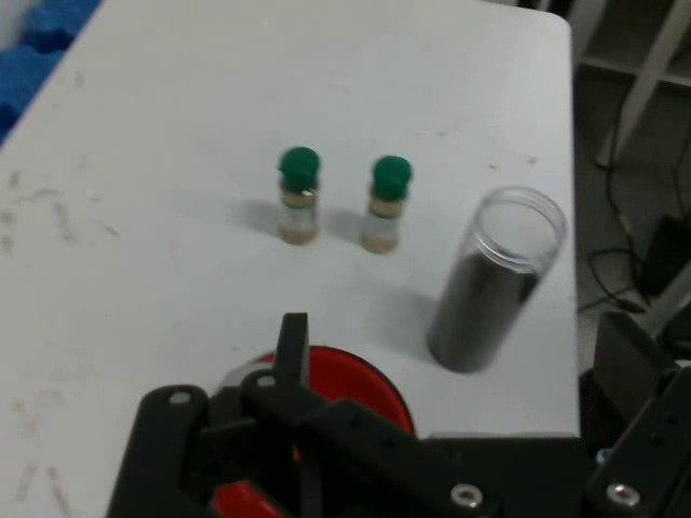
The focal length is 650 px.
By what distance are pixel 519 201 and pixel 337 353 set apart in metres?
0.177

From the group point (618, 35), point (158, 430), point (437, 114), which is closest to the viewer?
point (158, 430)

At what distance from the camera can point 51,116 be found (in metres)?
0.712

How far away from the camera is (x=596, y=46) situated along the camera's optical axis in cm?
135.6

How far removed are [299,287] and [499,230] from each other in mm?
222

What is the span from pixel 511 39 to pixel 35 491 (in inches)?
28.44

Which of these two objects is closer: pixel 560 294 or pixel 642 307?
pixel 560 294

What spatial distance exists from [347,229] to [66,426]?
0.302m

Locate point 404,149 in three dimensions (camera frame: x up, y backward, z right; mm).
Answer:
(120, -717, 64)

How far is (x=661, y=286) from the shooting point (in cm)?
125.8

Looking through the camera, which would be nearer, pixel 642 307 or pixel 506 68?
pixel 506 68

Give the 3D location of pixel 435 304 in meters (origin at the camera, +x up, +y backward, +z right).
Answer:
(-0.043, -0.603, 0.082)

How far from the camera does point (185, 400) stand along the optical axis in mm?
128

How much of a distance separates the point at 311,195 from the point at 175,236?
0.147 meters

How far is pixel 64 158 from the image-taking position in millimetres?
679

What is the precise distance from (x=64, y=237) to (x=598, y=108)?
134.1 cm

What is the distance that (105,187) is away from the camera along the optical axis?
65.9cm

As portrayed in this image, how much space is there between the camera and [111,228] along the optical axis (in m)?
0.630

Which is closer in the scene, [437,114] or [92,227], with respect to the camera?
[92,227]

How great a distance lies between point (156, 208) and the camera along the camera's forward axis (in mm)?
647

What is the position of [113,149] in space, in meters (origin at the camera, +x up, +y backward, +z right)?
(0.114, -0.689, -0.244)

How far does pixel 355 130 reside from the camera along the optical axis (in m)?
0.729

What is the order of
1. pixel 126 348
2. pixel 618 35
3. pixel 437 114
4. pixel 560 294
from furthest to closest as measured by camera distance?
pixel 618 35, pixel 437 114, pixel 560 294, pixel 126 348
